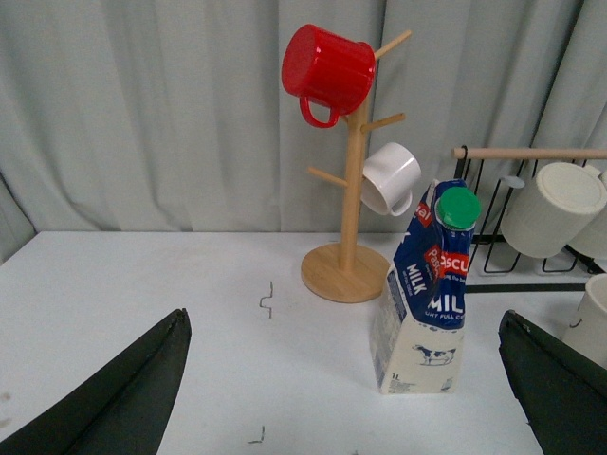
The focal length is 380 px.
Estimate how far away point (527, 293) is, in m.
0.502
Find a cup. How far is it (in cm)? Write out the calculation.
Position in the image: (391, 171)
Opposite edges: (377, 213), (400, 145)
Apparent size = sqrt((400 - 377)^2 + (213 - 145)^2) = 72 px
Actual size ≈ 9.0 cm
Depth = focal length * actual size / apparent size = 380 * 9.0 / 72 = 47.5 cm
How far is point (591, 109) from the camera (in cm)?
48.7
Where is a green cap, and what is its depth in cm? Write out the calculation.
Position in the image: (458, 208)
Opposite edges: (441, 196), (476, 219)
Apparent size = sqrt((476 - 441)^2 + (219 - 196)^2) = 42 px
Actual size ≈ 2.8 cm
Depth = focal length * actual size / apparent size = 380 * 2.8 / 42 = 25.3 cm
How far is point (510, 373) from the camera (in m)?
0.095
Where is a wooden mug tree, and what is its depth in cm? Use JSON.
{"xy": [344, 272], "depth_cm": 50.9}
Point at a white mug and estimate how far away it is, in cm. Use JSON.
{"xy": [584, 336], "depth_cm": 37.2}
